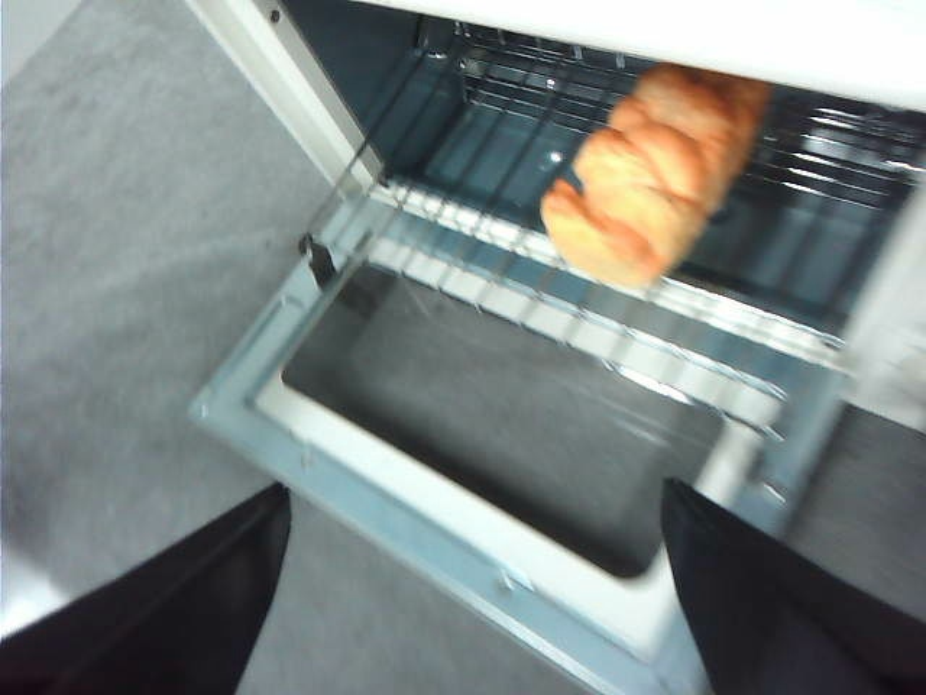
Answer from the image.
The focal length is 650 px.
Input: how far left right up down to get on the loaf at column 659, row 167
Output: 7 centimeters right / 5 centimeters up
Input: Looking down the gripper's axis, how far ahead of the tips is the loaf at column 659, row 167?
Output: 15 centimeters
